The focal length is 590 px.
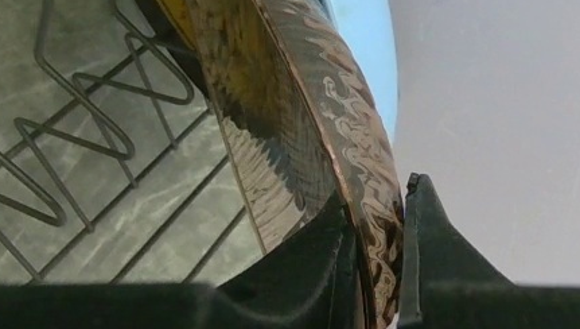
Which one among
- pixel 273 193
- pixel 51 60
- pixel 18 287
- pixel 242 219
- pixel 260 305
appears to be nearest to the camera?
pixel 18 287

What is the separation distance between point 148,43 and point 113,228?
104 millimetres

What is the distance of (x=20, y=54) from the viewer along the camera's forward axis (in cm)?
27.5

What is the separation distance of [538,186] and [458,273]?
0.30 meters

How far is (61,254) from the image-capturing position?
32.3cm

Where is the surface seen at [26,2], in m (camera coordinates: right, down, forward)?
(-0.109, -0.069, 0.268)

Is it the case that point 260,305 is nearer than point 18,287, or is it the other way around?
point 18,287

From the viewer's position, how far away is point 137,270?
38.3 centimetres

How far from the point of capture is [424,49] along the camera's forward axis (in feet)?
1.10

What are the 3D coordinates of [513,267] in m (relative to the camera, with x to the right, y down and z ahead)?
(0.162, 0.076, 0.410)

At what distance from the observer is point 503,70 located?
1.034 feet

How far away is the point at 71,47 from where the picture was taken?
0.961ft

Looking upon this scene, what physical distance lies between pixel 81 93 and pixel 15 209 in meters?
0.06

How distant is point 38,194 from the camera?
1.002 feet

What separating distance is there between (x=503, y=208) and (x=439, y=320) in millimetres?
374

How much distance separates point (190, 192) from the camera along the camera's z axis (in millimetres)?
400

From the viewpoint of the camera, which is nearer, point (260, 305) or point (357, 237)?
point (260, 305)

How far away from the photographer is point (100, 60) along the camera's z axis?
12.10 inches

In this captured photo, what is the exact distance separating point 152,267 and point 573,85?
10.90 inches

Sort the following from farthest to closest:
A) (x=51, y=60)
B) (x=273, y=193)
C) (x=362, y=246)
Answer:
(x=51, y=60) → (x=273, y=193) → (x=362, y=246)

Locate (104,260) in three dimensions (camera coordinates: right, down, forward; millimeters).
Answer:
(-99, 52, 356)

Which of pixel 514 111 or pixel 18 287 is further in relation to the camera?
pixel 514 111

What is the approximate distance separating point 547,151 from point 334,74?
25.5 centimetres
